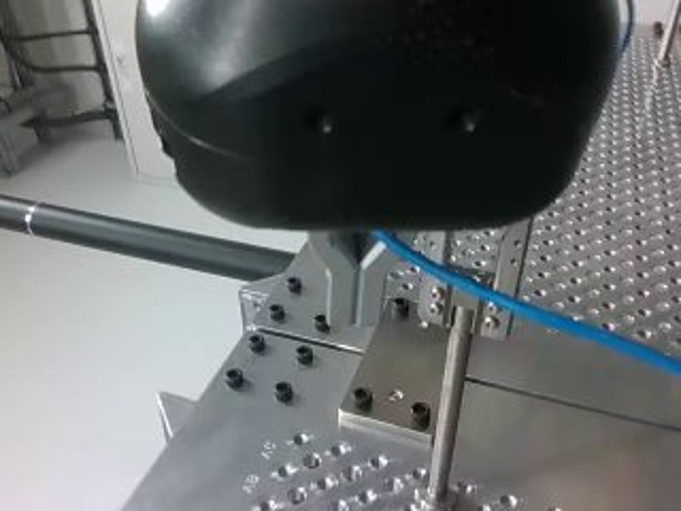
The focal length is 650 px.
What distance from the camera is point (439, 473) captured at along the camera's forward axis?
278mm

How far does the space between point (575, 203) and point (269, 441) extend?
1.044 feet

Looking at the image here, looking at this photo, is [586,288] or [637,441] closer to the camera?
[637,441]

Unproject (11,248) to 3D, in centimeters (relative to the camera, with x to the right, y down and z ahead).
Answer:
(-88.8, -2.0, 170.8)

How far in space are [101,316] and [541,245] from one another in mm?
1249

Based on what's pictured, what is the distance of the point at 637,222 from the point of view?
488 millimetres

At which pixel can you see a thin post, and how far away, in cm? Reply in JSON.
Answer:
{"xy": [445, 416], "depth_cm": 25.9}

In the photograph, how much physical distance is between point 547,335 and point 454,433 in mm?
145

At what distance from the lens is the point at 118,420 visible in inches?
48.92

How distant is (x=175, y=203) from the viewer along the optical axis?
1.88 m

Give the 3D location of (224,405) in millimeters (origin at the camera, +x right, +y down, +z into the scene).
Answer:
(-61, 79, 338)

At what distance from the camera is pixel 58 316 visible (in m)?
1.48

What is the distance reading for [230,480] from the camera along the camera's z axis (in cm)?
30.0

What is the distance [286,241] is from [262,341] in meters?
1.35

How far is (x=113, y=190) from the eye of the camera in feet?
6.33

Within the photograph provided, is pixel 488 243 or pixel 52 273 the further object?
pixel 52 273

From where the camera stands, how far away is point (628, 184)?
53.5cm

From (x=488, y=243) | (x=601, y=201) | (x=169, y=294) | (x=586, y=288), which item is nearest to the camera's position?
(x=586, y=288)
